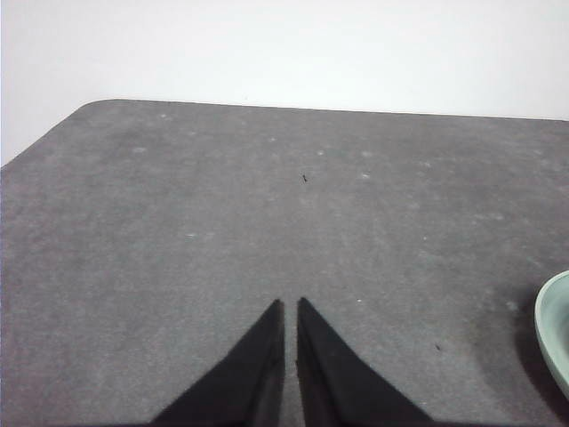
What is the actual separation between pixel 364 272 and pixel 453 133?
428 mm

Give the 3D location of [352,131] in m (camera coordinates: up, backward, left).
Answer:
(0.132, -0.645, -0.098)

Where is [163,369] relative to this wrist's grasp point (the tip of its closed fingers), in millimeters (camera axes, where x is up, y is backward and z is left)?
(-66, -125, 79)

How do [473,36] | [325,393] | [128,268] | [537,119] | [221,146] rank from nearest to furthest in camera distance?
[325,393] → [128,268] → [221,146] → [473,36] → [537,119]

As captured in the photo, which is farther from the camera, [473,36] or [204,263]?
[473,36]

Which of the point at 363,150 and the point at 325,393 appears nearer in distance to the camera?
the point at 325,393

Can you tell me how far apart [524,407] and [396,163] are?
1.168ft

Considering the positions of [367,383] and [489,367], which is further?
[489,367]

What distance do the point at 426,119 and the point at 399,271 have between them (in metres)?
0.461

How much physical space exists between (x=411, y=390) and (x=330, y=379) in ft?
0.640

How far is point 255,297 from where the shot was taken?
1.006 feet

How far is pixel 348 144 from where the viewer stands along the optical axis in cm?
59.7

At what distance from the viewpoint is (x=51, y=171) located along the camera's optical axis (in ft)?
1.515

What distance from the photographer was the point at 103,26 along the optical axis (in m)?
0.634

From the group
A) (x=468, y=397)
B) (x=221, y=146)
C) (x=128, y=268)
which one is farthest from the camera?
(x=221, y=146)

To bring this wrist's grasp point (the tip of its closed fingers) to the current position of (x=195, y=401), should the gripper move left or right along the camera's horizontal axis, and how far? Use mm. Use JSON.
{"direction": "left", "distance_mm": 18}

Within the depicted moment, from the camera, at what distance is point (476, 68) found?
2.347 ft

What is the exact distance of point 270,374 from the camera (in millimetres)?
91

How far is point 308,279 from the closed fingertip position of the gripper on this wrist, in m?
0.207

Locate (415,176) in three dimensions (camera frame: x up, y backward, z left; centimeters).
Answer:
(4.8, -51.5, -15.8)

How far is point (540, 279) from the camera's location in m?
0.348

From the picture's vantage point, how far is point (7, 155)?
0.731 m

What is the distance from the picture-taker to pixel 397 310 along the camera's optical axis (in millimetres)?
304

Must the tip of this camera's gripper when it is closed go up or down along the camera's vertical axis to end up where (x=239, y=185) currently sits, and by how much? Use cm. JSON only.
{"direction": "up", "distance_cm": 6.2}

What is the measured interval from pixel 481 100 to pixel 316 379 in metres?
0.788

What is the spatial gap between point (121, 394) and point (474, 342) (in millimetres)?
230

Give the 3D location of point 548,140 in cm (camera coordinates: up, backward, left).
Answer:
(12.0, -66.7, -42.2)
